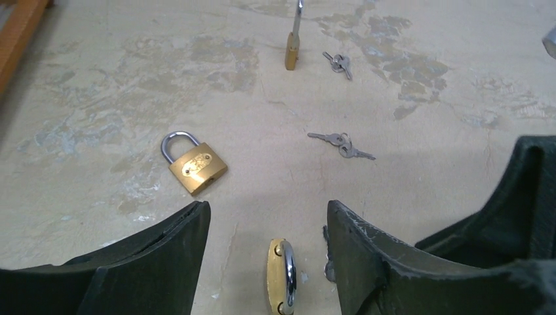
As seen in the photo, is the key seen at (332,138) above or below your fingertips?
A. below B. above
B
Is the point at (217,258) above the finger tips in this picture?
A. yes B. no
B
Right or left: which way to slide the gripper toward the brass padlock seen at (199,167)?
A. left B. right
A
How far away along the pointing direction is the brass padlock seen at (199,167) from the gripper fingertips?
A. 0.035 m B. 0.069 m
B
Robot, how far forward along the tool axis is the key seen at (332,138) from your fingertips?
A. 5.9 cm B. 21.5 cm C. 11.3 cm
C
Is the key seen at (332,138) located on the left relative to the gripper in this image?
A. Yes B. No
B
